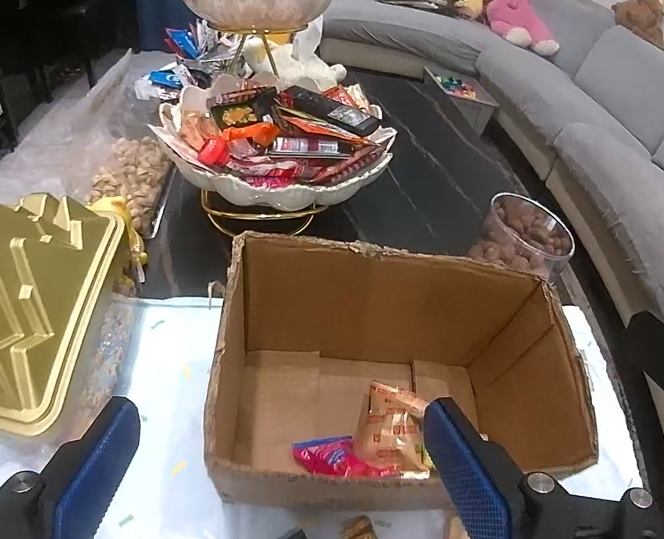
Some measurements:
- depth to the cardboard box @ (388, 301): 297 mm
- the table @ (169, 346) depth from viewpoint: 348 mm
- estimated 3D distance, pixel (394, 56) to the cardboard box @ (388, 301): 1673 mm
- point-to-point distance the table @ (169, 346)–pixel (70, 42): 1788 mm
